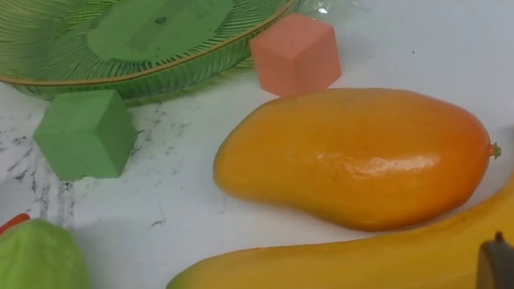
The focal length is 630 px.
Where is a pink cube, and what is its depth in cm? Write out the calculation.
Location: (294, 49)
Edges: (253, 63), (337, 44)
Size in pixels = √((337 − 253)² + (63 − 44)²) = 86 px
True size ≈ 5.0 cm
Depth = focal length × true size ÷ size in pixels = 630 × 5.0 ÷ 86 = 36.6 cm
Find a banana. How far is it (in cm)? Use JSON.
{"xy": [383, 287], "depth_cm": 22.5}
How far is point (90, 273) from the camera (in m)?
0.298
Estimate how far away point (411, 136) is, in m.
0.257
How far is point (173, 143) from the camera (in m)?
0.358
